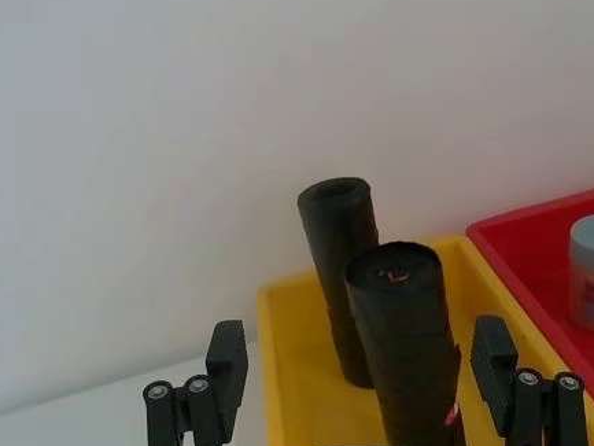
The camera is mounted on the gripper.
Query: please estimate depth for the spot at (61, 387)
Result: 0.47 m
Query: Say the depth of the spot at (135, 314).
Result: 0.46 m
Query: I want to know how far the spot at (69, 317) is from the camera.
Result: 0.44 m
